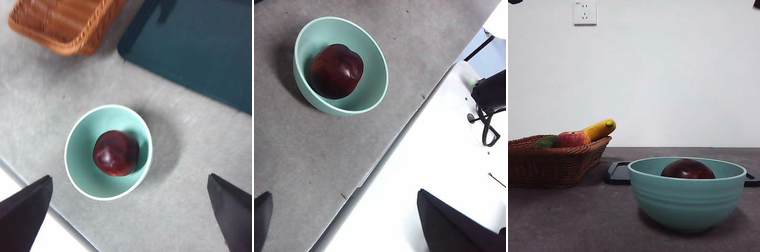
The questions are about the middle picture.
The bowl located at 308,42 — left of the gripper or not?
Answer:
yes
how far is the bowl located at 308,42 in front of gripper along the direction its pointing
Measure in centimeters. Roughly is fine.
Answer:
22
